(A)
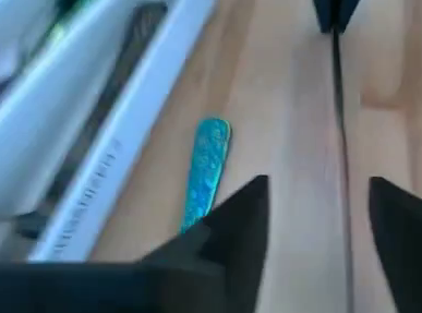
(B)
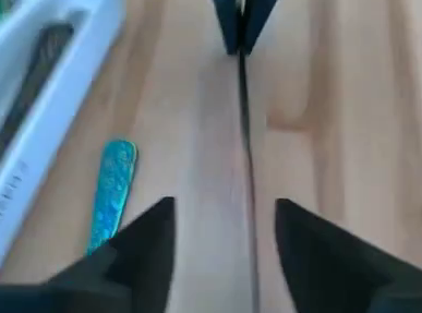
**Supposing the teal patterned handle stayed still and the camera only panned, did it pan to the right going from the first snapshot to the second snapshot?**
yes

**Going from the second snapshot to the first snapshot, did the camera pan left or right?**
left

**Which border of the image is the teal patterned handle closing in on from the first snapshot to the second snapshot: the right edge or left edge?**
left edge

